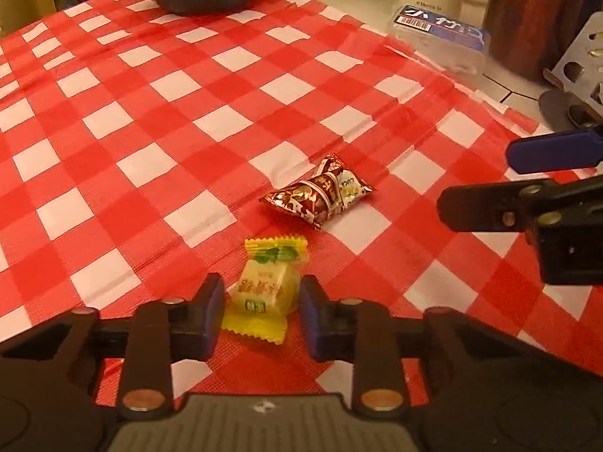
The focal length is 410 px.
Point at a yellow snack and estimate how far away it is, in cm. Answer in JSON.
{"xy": [266, 291], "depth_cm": 15.5}
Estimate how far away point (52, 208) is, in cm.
20.5
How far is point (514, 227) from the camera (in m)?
0.124
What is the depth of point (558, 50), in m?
0.277
